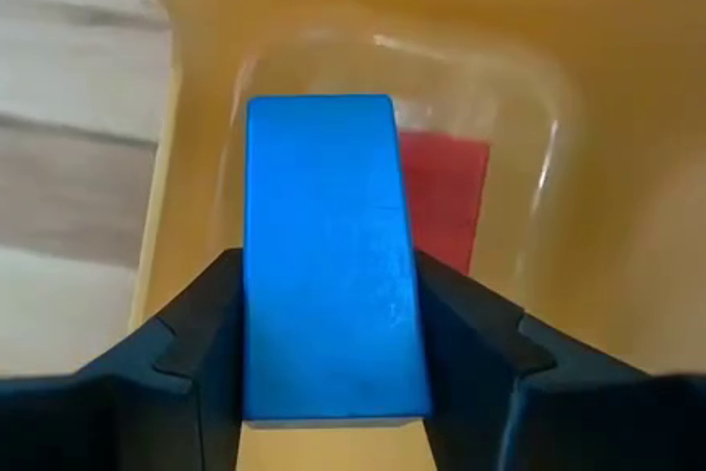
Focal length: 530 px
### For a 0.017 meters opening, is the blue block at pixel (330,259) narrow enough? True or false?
false

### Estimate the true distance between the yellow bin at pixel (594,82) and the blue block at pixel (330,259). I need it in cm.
That's roughly 11.4 centimeters.

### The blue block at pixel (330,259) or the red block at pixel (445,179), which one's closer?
That would be the blue block.

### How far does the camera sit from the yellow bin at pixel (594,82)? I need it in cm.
15.4 centimeters.

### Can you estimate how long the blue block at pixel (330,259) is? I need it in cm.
5.9 centimeters or so.

